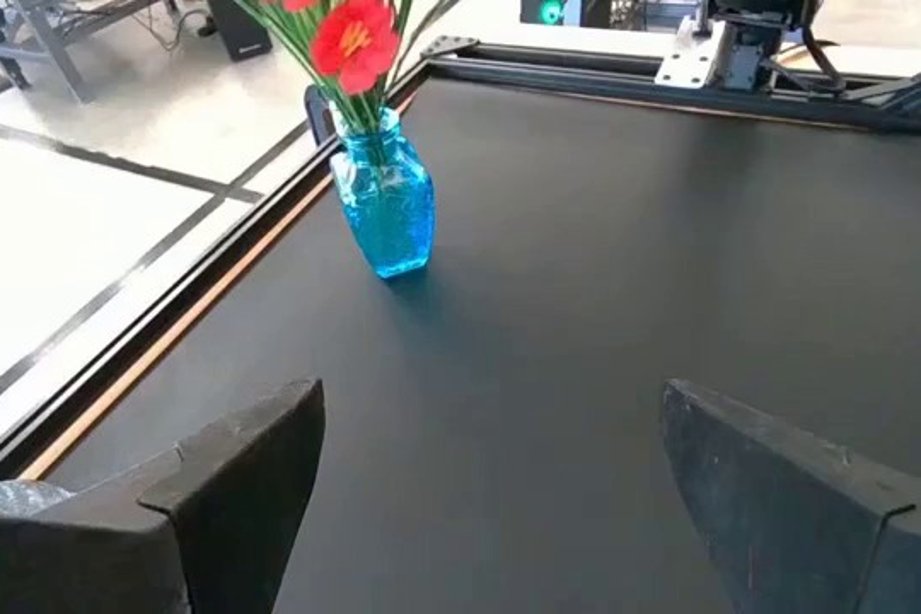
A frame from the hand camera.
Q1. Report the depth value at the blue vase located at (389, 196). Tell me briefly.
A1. The camera is separated from the blue vase located at (389, 196) by 40.9 centimetres.

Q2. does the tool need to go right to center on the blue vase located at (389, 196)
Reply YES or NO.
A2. NO

